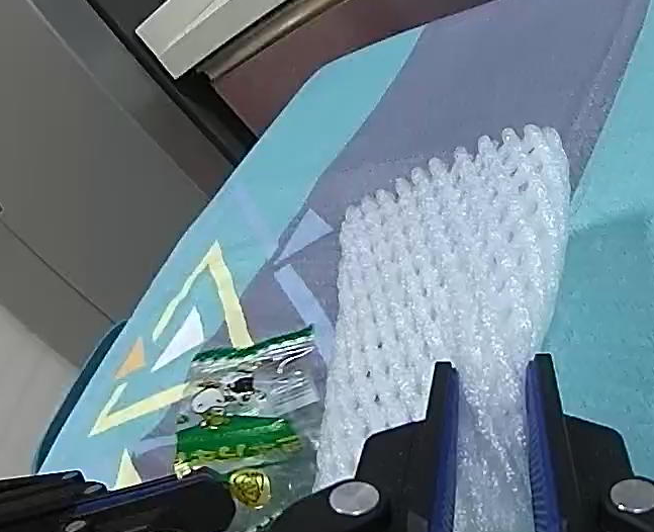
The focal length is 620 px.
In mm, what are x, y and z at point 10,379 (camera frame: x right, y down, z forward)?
(-806, 283, 1395)

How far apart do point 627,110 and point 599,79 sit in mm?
29

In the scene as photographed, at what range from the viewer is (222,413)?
0.203 metres

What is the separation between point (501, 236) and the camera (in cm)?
14.3

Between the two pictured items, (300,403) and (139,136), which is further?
(139,136)

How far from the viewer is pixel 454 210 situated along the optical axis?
0.523 feet

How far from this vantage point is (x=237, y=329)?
296 mm

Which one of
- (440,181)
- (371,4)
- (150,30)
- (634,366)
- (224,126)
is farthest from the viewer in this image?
(224,126)

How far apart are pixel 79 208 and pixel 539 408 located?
929 mm

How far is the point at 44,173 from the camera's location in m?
0.881

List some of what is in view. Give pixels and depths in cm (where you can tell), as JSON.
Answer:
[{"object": "wrapper", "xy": [245, 408], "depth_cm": 20.3}, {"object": "white foam net", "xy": [452, 276]}]

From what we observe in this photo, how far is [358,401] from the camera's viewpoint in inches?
6.09

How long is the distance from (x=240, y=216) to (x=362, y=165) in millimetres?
103

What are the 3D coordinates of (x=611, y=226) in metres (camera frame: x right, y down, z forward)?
(0.086, -0.012, 0.174)

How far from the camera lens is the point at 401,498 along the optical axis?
0.274ft

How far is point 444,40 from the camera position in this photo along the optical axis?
0.352 meters

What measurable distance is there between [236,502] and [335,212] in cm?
16.1

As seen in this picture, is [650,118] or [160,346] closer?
[650,118]
